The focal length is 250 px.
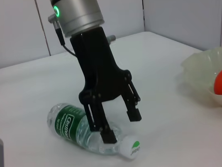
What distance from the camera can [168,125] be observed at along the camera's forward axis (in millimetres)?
463

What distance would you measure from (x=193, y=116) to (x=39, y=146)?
29.1 centimetres

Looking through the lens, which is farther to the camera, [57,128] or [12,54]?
[12,54]

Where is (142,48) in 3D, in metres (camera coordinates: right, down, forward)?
(0.108, -0.122, 0.862)

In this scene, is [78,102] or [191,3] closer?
[78,102]

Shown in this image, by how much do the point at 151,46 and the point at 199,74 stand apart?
0.310 metres

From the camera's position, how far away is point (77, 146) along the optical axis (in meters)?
0.444

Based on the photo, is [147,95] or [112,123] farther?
[147,95]

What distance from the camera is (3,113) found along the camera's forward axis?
584 millimetres

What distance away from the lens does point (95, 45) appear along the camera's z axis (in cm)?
32.9

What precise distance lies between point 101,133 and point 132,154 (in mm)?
73

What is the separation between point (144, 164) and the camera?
15.13 inches

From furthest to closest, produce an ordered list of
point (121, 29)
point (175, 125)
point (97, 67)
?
point (121, 29)
point (175, 125)
point (97, 67)

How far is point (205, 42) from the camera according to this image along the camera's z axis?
0.752 metres

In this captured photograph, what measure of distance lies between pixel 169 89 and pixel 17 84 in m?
0.427

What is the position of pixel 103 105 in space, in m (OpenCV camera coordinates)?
(-0.017, 0.049, 0.559)

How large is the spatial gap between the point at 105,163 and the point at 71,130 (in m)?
0.076

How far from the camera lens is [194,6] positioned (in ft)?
2.448

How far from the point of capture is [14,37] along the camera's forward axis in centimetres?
84.6

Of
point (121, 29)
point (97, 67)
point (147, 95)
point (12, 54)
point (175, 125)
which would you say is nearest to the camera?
point (97, 67)

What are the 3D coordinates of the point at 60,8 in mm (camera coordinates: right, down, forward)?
(-67, -98, 330)

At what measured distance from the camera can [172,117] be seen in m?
0.486

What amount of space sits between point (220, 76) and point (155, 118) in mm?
152
